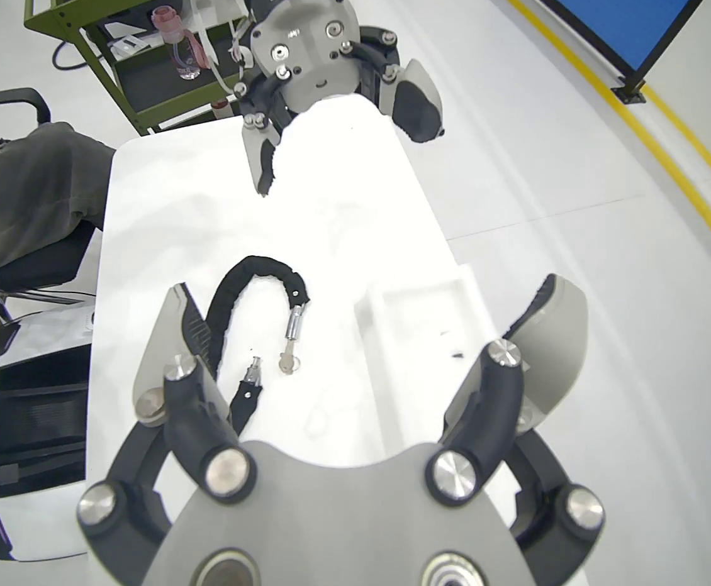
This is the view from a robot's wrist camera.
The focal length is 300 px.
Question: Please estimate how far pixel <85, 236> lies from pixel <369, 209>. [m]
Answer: 0.705 m

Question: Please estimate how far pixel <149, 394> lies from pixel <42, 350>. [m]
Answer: 0.971 m

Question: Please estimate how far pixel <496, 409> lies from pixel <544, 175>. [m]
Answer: 1.605 m

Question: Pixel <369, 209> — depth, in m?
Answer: 0.543 m

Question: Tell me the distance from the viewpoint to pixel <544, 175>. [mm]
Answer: 1316 mm

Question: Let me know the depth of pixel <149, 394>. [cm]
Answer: 8.3 cm

